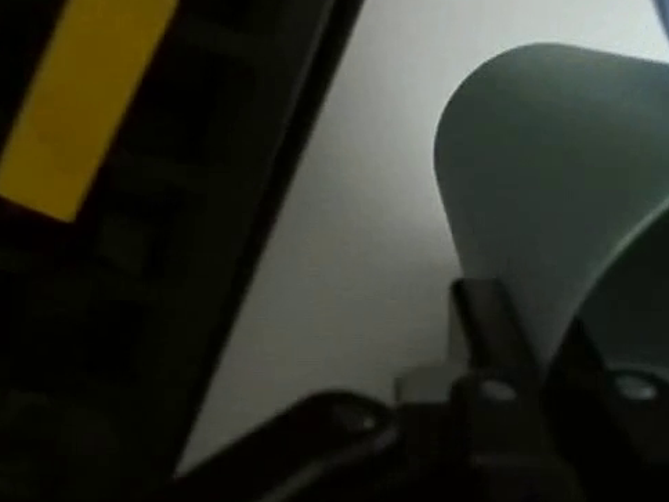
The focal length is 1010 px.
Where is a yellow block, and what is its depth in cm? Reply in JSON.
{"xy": [119, 6], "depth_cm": 28.2}
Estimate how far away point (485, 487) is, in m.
0.10
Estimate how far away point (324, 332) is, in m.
0.43
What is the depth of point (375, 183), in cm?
39.5
